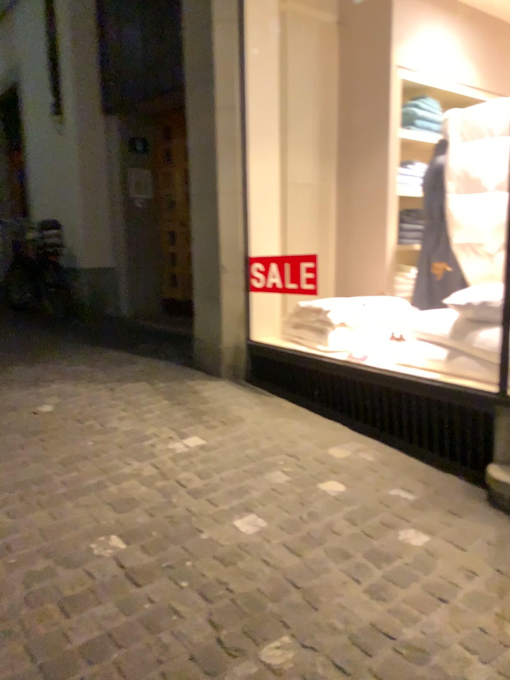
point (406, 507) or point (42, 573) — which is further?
point (406, 507)

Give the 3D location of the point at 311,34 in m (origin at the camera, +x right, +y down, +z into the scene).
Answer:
(0.41, -2.16, 4.02)

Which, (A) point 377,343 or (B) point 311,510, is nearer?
(B) point 311,510

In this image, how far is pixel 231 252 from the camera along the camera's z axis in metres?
3.91

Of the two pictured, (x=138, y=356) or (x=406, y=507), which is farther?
(x=138, y=356)

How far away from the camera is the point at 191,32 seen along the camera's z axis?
3623 millimetres

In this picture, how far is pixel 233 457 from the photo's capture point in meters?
2.72

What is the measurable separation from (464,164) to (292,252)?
4.46 ft

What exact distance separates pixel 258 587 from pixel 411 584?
505mm

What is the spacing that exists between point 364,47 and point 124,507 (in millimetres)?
3507

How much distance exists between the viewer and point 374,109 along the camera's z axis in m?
4.05

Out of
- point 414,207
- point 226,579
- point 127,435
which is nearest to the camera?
point 226,579

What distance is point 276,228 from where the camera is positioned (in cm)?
402

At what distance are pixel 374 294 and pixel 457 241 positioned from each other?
0.95m

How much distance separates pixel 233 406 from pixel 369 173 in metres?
2.07

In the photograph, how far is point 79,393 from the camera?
3604 mm

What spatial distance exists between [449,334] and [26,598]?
7.24 feet

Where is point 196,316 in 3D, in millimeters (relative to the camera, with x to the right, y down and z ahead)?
(-403, -115, 3904)

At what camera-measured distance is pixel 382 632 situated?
162 centimetres

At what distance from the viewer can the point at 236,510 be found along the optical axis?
7.38 feet

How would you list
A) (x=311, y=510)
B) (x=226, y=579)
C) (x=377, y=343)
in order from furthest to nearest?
(x=377, y=343) > (x=311, y=510) > (x=226, y=579)

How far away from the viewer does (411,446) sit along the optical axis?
2.88 meters

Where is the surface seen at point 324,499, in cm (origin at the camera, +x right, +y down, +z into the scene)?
(30, 70, 235)
